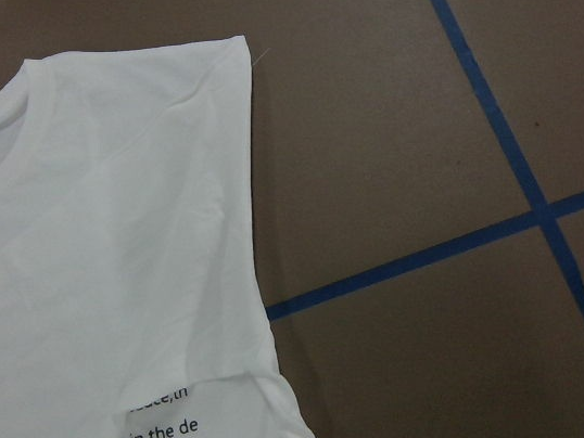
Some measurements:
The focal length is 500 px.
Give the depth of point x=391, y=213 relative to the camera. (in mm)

337

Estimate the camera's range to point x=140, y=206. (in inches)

15.2

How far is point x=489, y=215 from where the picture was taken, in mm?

320

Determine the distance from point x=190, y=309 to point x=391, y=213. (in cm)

15.4

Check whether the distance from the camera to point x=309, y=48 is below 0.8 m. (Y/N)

Y

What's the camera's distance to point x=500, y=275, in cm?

30.9

